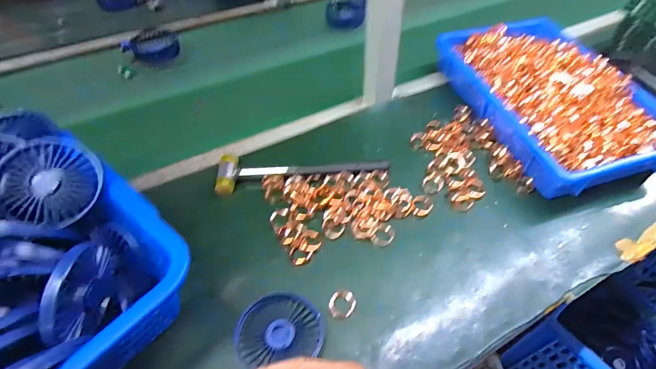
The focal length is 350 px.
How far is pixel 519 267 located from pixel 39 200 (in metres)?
0.517

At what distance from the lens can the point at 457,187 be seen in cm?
48.0

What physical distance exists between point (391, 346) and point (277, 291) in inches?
5.50

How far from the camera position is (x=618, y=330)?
0.916 metres

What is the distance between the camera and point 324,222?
45.3 centimetres

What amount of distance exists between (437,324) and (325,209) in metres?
0.198

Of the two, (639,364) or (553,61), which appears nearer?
(553,61)

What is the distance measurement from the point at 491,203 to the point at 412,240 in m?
0.132

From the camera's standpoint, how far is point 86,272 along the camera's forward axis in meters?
0.310

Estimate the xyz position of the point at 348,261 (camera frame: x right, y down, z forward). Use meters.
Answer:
(0.027, 0.095, 0.427)

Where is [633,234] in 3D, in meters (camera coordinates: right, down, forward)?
(0.404, 0.066, 0.423)

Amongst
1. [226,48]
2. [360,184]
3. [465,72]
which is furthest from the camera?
[226,48]

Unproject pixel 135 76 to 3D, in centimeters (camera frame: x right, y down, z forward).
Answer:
(-37.2, -21.0, 72.9)

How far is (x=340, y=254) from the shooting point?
0.432m

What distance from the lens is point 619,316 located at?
0.915m

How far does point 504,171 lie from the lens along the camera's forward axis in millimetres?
493

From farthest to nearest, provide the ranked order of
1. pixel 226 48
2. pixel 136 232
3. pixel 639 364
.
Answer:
pixel 639 364 > pixel 226 48 > pixel 136 232

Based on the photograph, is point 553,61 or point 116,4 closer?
point 553,61

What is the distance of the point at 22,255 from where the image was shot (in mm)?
326

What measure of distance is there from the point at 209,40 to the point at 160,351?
640 mm

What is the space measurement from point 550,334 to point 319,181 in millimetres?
627

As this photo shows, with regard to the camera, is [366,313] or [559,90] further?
[559,90]

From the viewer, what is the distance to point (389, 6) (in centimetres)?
49.3
